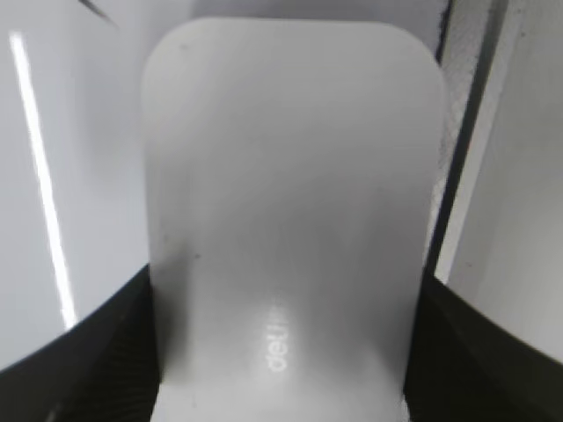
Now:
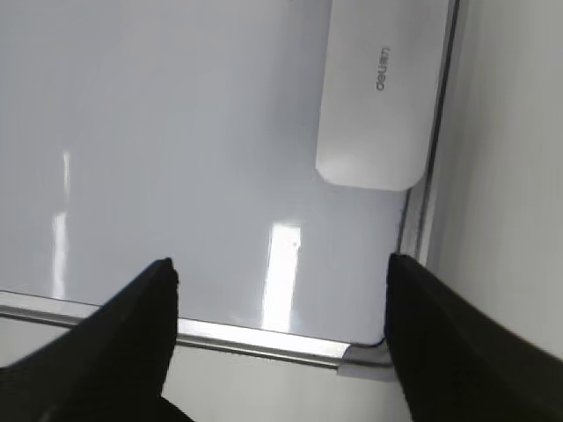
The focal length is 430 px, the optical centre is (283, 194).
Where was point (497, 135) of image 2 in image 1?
[538, 255]
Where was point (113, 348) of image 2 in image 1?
on the gripper
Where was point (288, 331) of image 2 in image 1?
out of view
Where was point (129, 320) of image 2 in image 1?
on the gripper
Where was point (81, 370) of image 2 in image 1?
on the gripper
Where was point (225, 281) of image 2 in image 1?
out of view
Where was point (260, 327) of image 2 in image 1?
out of view
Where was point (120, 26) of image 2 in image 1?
out of view
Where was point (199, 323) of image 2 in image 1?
out of view
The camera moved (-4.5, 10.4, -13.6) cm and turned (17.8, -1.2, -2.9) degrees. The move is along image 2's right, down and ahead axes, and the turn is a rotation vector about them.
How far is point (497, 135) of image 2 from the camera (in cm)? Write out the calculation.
Match in image 1: (538, 255)
Lens distortion: small
Without the rotation = (538, 255) rotated by (-17.8, 1.2, 2.9) degrees = (571, 420)
Parallax in y = 420 - 135 = 285 px
Pixels from centre = 420 - 194 = 226 px
Depth = (focal length * move down - pixels from centre * move ahead) / parallax = (430 * 10.4 - 226 * (-13.6)) / 285 = (4472 - (-3073.6)) / 285 = 7545.6 / 285 = 26.5 cm
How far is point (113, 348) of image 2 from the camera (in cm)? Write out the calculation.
Match in image 1: it moves with the camera, so can't triangulate
Depth ≈ 7.8 cm
